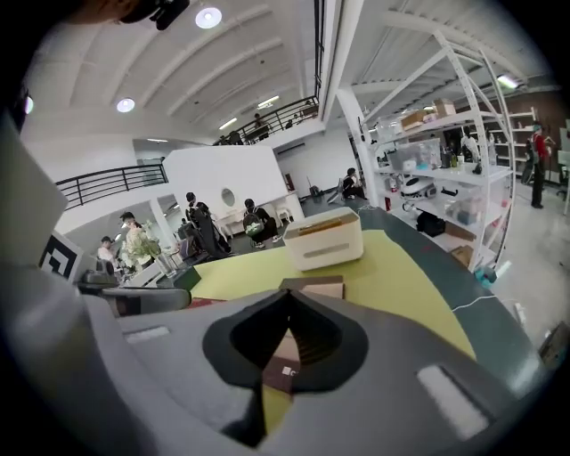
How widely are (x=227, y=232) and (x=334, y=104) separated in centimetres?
446.8

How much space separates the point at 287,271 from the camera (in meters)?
0.432

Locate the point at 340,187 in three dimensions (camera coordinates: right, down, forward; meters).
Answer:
(1.457, -1.032, 3.568)

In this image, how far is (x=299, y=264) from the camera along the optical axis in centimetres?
36.6

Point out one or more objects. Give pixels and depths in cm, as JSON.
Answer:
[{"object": "cream box", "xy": [321, 236], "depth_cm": 32.1}]

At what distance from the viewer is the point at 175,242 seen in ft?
12.423

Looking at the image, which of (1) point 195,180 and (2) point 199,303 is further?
(1) point 195,180

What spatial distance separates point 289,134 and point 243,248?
3875mm

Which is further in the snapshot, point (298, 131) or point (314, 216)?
point (298, 131)

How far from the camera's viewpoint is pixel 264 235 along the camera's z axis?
250.1 centimetres

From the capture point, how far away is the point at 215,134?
6513 mm

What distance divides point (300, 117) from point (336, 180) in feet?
9.563

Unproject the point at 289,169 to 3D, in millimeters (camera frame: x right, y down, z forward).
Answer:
(21, -2376, 5618)

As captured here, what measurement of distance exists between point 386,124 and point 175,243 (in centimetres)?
596.7

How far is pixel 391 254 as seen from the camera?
32.0 cm

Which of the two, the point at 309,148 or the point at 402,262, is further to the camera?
the point at 309,148

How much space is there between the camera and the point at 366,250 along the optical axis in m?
0.380

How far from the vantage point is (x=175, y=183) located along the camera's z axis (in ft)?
12.189
